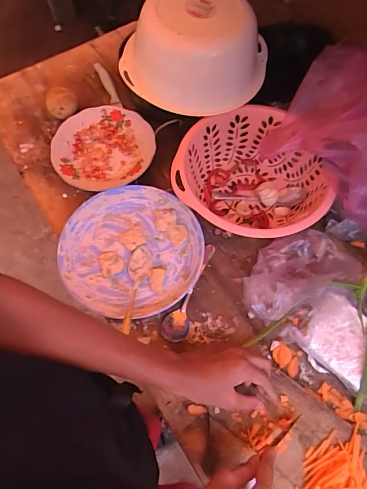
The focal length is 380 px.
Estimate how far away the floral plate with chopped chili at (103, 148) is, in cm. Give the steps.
Edges: (50, 148), (156, 148)
True size across the view: about 19.2 cm
Size in the image = 156 - 50 = 106 px
Depth = focal length * true size / size in the image = 380 * 19.2 / 106 = 68.8 cm
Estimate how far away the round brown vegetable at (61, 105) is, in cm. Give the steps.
Edges: (62, 86), (62, 120)
True size across the view: about 6.6 cm
Size in the image = 120 - 86 = 34 px
Depth = focal length * true size / size in the image = 380 * 6.6 / 34 = 73.8 cm
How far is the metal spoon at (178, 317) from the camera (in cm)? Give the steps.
Edges: (207, 245), (175, 343)
True size across the view: about 16.0 cm
Size in the image = sqrt((207 - 175)^2 + (343 - 245)^2) = 103 px
Depth = focal length * true size / size in the image = 380 * 16.0 / 103 = 59.0 cm
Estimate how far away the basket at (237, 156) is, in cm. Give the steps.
Edges: (170, 182), (330, 182)
True size across the view: about 26.4 cm
Size in the image = 330 - 170 = 160 px
Depth = focal length * true size / size in the image = 380 * 26.4 / 160 = 62.7 cm
